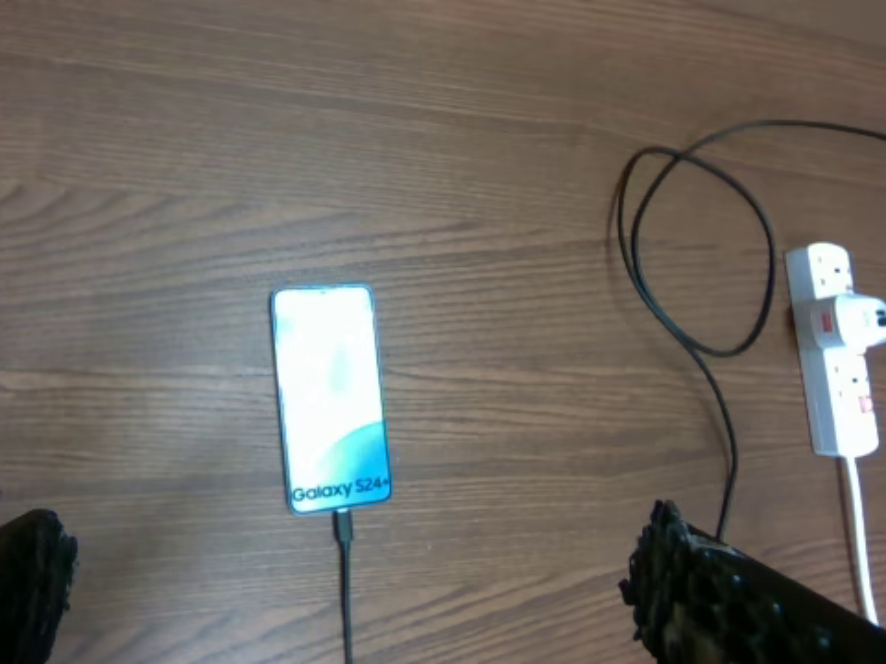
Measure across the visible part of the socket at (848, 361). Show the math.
Actual span: about 20.6 cm
Endpoints: (832, 243), (862, 455)
Apparent span = sqrt((862 - 832)^2 + (455 - 243)^2) = 214 px
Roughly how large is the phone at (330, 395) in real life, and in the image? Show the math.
Actual span: about 15.7 cm
Endpoints: (320, 287), (341, 507)
Apparent span = sqrt((341 - 320)^2 + (507 - 287)^2) = 221 px
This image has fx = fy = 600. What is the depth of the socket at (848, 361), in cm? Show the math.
Distance from the camera = focal length * actual span / apparent span = 600 * 20.6 / 214 = 57.8 cm
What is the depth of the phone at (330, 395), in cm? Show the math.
Distance from the camera = focal length * actual span / apparent span = 600 * 15.7 / 221 = 42.6 cm
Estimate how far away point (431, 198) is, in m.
0.484
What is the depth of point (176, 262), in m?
0.415
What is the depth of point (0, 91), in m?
0.395
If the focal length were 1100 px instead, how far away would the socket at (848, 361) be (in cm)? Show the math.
Distance from the camera = focal length * actual span / apparent span = 1100 * 20.6 / 214 = 105.9 cm
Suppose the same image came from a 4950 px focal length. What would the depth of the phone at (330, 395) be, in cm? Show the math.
Distance from the camera = focal length * actual span / apparent span = 4950 * 15.7 / 221 = 351.7 cm
